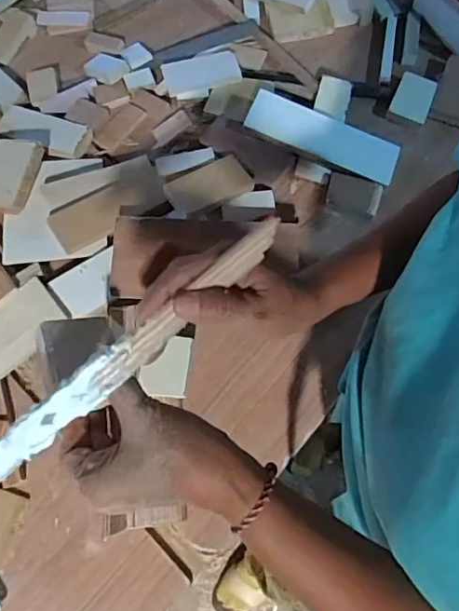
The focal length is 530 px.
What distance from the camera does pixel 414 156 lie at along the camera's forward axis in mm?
680

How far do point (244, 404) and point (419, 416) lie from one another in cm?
30.5

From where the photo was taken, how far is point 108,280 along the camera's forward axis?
612mm

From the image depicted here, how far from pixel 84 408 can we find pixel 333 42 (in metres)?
0.647

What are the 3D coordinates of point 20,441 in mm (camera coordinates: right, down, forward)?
(-114, 72, 311)

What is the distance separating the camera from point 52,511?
577mm

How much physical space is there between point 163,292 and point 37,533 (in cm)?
37.4

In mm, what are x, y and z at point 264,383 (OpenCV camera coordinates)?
(40, 82, 595)

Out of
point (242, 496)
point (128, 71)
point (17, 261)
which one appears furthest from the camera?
point (128, 71)

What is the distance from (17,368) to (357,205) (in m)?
0.440

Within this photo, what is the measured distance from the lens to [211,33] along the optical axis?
2.362ft

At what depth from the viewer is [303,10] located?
27.87 inches

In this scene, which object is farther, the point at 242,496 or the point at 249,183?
the point at 249,183

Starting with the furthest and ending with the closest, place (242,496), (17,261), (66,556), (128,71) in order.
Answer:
(128,71)
(17,261)
(66,556)
(242,496)

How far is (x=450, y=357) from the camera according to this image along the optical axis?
291 mm

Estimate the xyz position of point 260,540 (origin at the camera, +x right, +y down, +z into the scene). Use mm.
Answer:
(18, 127, 314)

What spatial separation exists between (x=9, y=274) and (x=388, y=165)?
0.478 meters

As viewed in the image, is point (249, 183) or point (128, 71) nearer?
point (249, 183)

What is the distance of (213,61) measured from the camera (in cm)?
69.4

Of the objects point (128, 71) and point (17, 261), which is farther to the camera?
point (128, 71)

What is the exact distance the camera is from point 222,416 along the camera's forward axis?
584 millimetres

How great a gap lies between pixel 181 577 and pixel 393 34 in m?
0.729

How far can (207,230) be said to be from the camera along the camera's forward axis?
0.603 m
